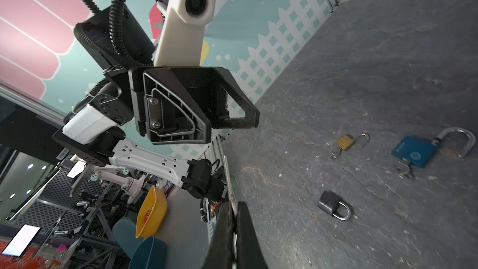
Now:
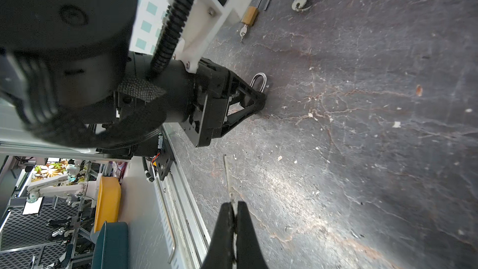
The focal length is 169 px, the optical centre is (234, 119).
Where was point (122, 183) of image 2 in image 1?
[168, 201]
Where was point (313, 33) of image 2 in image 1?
[411, 202]
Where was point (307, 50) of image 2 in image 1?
[403, 213]
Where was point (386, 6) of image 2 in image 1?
out of view
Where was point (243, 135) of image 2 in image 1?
[321, 244]
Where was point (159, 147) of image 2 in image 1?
[222, 196]
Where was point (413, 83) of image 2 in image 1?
out of view
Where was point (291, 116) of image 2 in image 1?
[380, 263]
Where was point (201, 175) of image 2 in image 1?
[266, 253]
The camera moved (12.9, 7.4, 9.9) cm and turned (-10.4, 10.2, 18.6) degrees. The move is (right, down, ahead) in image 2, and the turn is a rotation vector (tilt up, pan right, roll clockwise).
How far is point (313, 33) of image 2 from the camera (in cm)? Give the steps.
Same point in image 1: (411, 202)
Lens distortion: small, but non-square pixels can throw off triangulation
Depth by eye ≈ 18.8 cm
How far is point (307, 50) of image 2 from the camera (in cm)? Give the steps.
Same point in image 1: (403, 213)
Lens distortion: small, but non-square pixels can throw off triangulation
Depth by eye ≈ 18.9 cm
